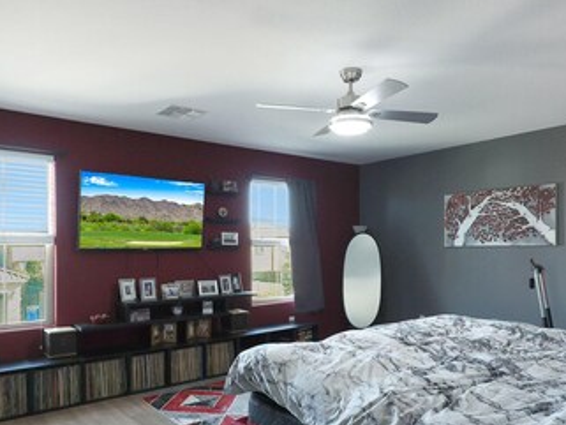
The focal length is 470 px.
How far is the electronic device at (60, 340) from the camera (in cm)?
413.7
